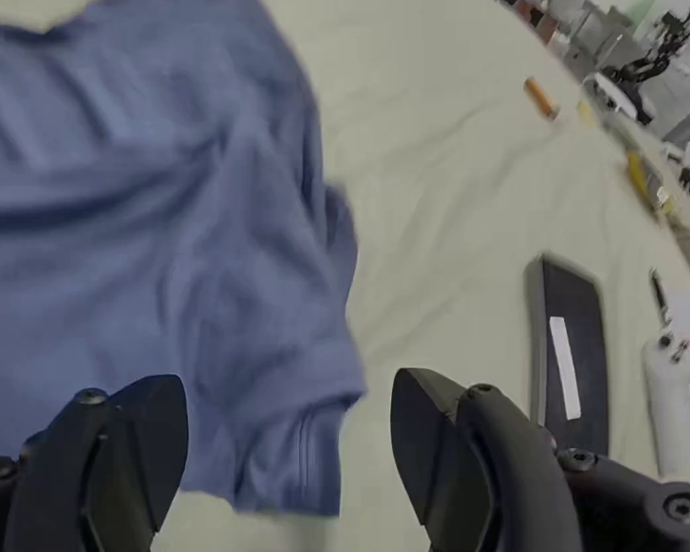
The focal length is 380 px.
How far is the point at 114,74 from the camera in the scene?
0.205 metres

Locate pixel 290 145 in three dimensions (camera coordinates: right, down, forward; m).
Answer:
(-0.035, -0.084, 0.230)

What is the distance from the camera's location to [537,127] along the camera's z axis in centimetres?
41.8

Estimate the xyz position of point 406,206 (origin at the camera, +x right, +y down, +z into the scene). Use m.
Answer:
(0.044, -0.048, 0.259)

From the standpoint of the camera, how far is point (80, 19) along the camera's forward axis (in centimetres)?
21.8

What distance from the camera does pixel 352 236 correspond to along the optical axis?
22.1cm

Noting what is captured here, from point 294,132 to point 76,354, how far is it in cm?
18.8

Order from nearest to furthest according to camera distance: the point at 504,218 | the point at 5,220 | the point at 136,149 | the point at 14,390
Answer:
the point at 14,390
the point at 5,220
the point at 136,149
the point at 504,218

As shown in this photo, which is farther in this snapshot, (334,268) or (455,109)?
(455,109)

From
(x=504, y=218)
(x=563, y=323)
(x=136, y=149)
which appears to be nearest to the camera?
(x=136, y=149)

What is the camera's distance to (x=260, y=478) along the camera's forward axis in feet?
0.501

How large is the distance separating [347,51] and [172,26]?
17.4 cm

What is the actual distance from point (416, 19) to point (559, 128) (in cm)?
25.9

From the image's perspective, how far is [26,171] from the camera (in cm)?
16.1

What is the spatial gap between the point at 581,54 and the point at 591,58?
12.97 inches

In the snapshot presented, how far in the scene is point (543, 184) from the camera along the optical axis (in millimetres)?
350

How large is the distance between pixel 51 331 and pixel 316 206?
16.0cm

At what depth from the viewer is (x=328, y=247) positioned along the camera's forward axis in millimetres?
215

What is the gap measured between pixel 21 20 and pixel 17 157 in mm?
193

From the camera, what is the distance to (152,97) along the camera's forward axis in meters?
0.211

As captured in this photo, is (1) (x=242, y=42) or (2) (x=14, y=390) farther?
(1) (x=242, y=42)

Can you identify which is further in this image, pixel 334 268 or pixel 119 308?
pixel 334 268

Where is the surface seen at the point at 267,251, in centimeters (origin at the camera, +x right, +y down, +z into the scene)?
(-4.0, -1.3, 19.4)
